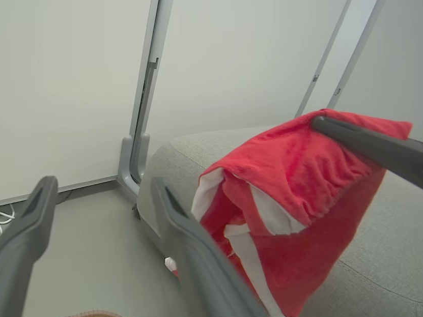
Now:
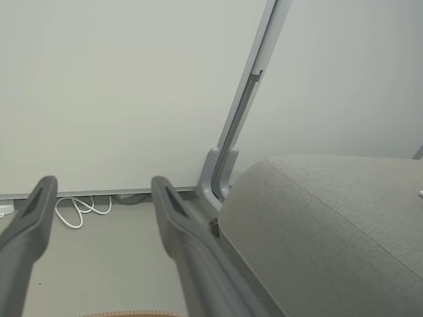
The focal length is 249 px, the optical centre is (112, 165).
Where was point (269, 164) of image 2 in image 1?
[171, 146]
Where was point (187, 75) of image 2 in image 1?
[87, 67]
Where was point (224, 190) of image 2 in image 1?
[142, 174]
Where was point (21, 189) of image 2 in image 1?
out of view
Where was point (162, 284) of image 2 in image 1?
[91, 279]
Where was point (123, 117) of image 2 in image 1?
[27, 116]
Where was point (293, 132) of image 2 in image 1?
[194, 112]
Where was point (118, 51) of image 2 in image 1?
[7, 45]
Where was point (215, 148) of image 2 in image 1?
[128, 136]
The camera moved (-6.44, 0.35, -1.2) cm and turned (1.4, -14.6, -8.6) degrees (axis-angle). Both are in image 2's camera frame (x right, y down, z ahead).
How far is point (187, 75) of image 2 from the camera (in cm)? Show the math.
Same point in image 1: (87, 67)
Lens distortion: small
Corrected for the turn = (87, 67) rotated by (-1.4, 14.6, 8.6) degrees = (165, 75)
Shift in x = 165 - 187 = -22 px
Pixels from centre = 165 - 112 = 53 px
Depth = (focal length * move right - pixels from centre * move ahead) / shift = (249 * (-6.44) - 53 * (-1.2)) / (-22) = (-1603.56 - (-63.6)) / (-22) = -1539.96 / (-22) = 70.0 cm
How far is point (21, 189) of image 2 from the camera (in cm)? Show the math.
Same point in image 1: out of view, so can't triangulate
Estimated depth ≈ 77.1 cm
